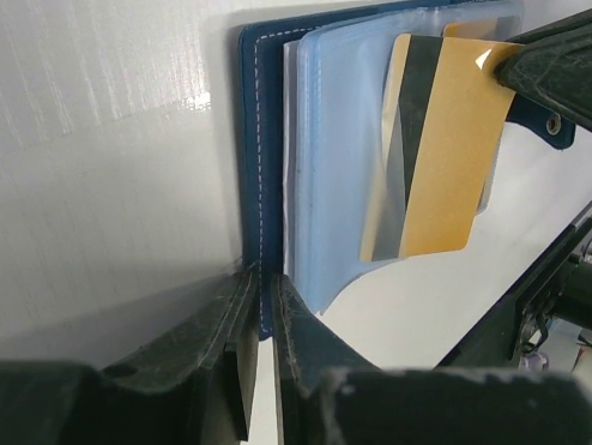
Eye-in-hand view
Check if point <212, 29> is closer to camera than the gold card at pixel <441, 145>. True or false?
true
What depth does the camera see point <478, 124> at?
18.3 cm
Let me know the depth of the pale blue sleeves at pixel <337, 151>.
14.6 cm
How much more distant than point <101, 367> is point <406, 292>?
12.2 cm
